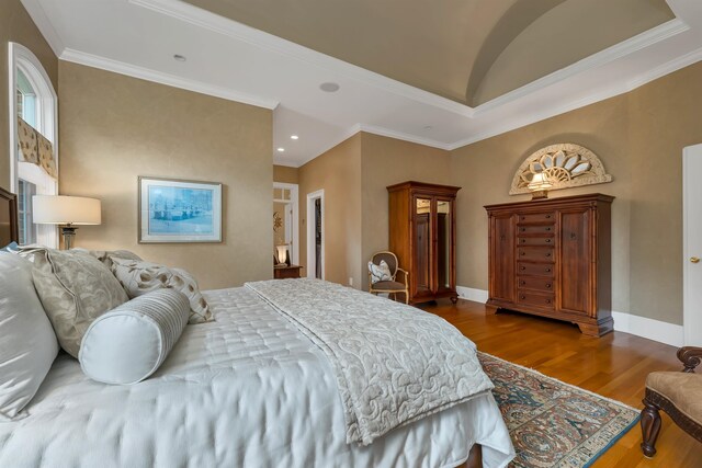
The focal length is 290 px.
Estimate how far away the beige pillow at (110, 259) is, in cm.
148.6
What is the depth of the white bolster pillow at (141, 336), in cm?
85.0
